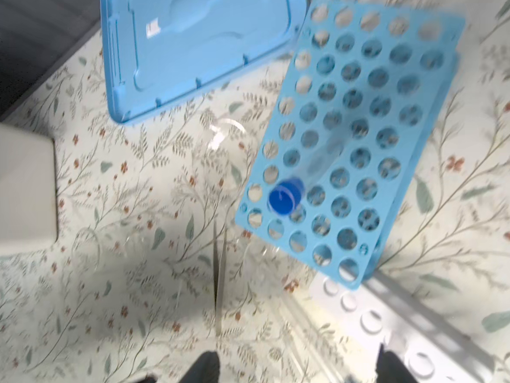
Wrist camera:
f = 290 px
In reality, the blue many-holed rack is 130 mm wide.
From where the picture was taken, the blue many-holed rack is about 230 mm away.
